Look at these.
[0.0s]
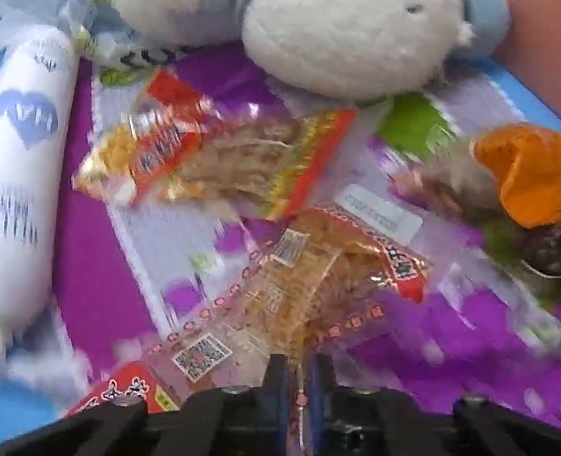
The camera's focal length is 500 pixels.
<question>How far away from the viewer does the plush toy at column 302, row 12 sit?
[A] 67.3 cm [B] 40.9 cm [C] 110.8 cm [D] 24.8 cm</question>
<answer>D</answer>
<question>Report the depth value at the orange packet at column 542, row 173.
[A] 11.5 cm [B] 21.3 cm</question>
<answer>B</answer>
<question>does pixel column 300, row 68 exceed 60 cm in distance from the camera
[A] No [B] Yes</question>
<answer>A</answer>
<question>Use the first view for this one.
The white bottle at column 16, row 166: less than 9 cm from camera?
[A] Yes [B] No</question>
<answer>B</answer>
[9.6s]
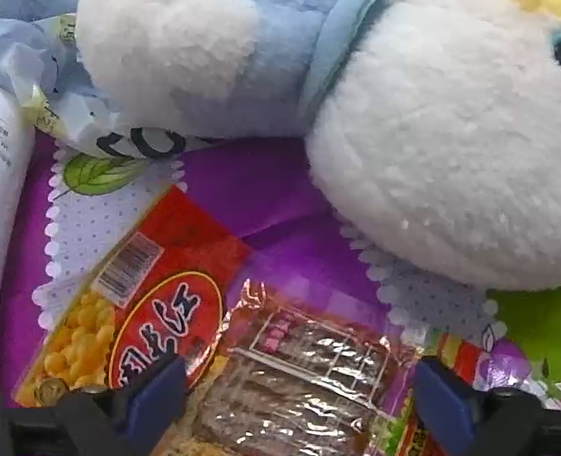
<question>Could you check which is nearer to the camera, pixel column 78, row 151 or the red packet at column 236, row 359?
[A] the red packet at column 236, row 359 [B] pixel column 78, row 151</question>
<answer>A</answer>
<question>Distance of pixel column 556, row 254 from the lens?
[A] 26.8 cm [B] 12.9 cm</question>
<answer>B</answer>
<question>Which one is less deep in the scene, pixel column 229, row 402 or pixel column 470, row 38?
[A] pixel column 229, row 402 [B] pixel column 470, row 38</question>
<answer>B</answer>
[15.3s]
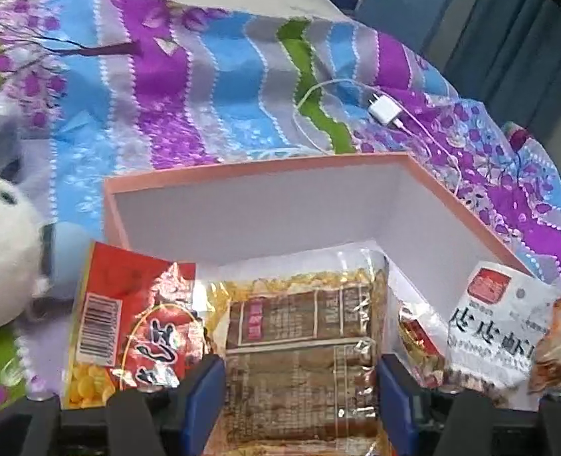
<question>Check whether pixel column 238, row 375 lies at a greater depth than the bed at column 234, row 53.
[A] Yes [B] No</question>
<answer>B</answer>
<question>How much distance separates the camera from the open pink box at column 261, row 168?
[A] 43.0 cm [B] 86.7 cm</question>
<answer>A</answer>
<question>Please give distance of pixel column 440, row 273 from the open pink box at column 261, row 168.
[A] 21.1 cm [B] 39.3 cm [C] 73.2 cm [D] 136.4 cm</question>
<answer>A</answer>
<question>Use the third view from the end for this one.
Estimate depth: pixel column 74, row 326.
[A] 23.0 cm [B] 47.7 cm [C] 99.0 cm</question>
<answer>A</answer>
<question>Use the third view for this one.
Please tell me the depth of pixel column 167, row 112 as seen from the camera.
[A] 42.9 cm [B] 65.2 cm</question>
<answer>B</answer>
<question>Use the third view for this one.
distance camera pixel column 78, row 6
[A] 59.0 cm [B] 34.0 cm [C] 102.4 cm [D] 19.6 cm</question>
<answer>A</answer>
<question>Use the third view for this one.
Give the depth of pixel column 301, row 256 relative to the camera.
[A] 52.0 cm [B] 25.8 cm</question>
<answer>A</answer>
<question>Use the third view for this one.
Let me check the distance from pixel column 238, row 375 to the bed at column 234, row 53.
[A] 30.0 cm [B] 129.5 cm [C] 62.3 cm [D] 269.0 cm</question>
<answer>C</answer>
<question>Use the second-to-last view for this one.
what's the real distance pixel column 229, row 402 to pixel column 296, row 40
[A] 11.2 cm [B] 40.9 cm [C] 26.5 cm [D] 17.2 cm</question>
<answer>A</answer>
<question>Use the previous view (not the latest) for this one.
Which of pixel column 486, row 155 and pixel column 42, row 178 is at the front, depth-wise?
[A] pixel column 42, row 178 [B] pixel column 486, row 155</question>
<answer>B</answer>
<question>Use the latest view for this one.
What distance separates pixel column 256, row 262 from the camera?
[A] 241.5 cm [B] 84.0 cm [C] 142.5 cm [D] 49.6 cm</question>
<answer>D</answer>
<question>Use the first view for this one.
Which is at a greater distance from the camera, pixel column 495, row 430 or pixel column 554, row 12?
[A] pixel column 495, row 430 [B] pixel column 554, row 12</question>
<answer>B</answer>
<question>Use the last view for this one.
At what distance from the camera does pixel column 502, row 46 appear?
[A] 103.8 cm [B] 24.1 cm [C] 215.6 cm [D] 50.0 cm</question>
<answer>C</answer>
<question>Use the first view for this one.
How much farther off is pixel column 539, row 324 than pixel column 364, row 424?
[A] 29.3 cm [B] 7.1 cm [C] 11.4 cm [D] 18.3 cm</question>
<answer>C</answer>
